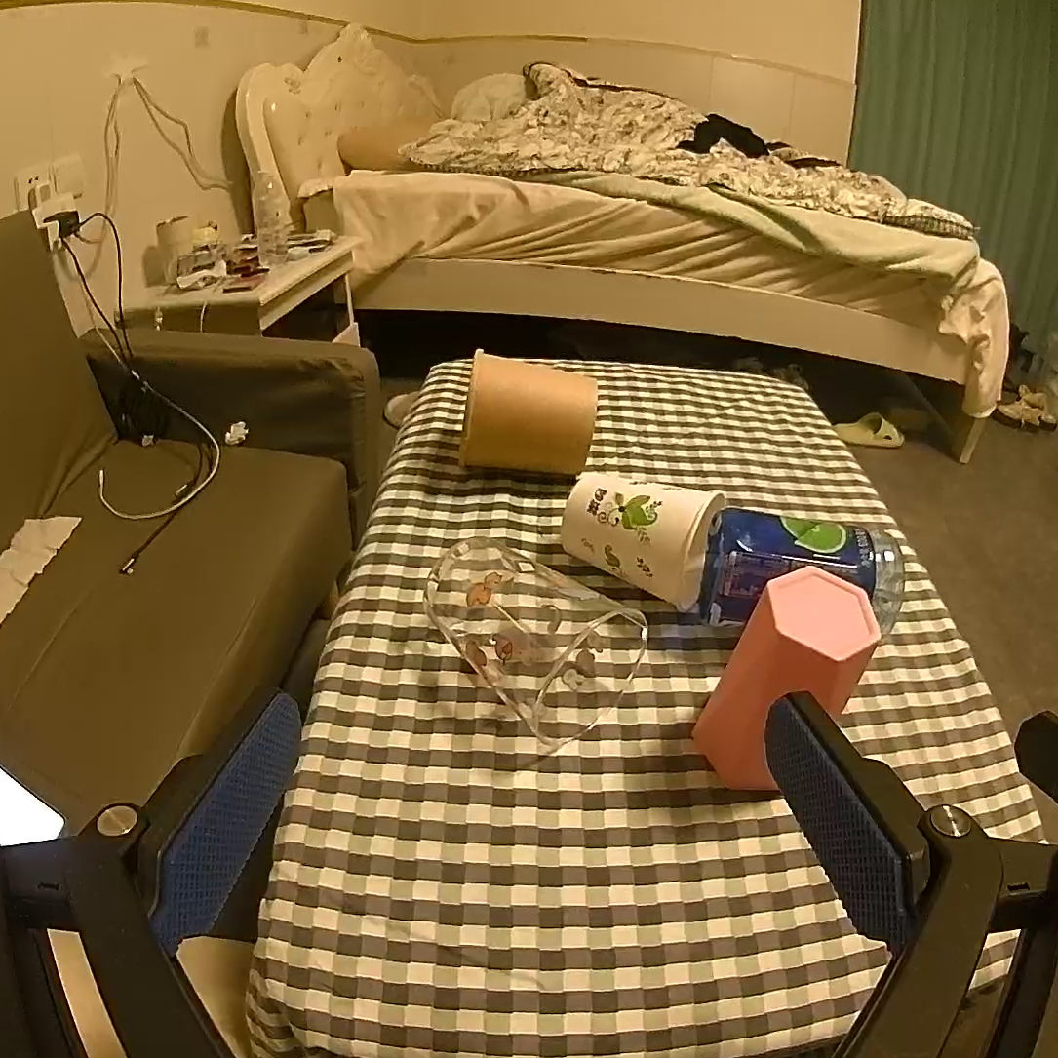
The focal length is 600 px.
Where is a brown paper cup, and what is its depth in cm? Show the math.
Location: (529, 417)
Endpoints: (466, 407), (593, 429)
Span in the image = √((593 - 466)² + (429 - 407)²) = 129 px
True span ≈ 8.6 cm
Distance = focal length · true span / span in the image = 600 · 8.6 / 129 = 40.0 cm
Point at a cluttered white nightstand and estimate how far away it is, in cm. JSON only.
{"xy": [323, 307], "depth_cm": 135.4}
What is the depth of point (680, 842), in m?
0.234
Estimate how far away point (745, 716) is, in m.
0.238
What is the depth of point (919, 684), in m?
0.297
